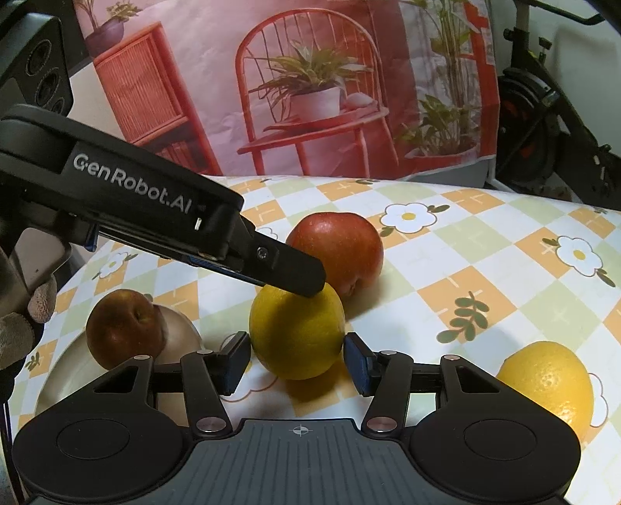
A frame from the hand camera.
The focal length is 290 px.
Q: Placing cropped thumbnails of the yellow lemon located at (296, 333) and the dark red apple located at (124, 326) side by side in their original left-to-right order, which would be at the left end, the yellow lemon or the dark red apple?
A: the dark red apple
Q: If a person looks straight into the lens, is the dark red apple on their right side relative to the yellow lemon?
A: yes
